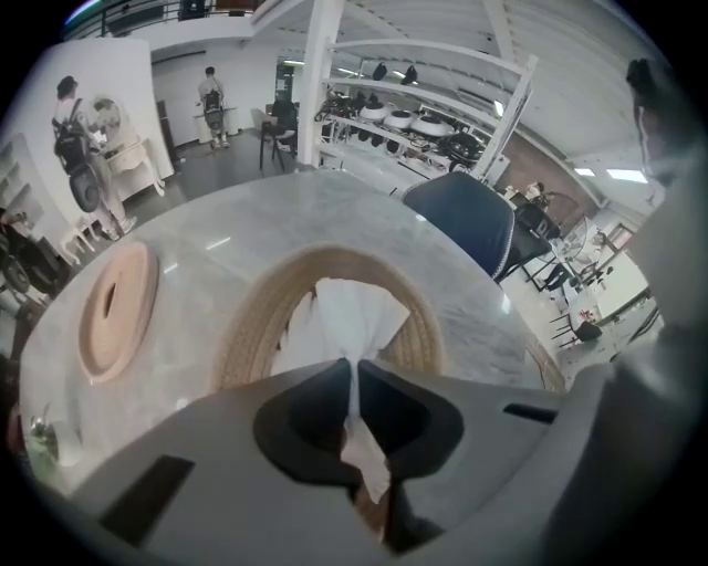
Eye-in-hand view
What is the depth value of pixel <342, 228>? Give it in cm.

Roughly 28.9 cm.

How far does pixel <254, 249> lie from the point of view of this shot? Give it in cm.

Roughly 22.7 cm.

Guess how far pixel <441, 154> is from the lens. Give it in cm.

Roughly 100.4 cm.

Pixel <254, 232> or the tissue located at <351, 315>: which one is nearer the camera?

The tissue located at <351, 315>.

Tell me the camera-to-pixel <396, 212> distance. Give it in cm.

Roughly 35.5 cm.

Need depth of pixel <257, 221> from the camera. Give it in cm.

Roughly 26.3 cm.

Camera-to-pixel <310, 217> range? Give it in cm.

Roughly 29.1 cm.

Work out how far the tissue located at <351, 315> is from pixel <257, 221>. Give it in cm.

Roughly 26.5 cm.

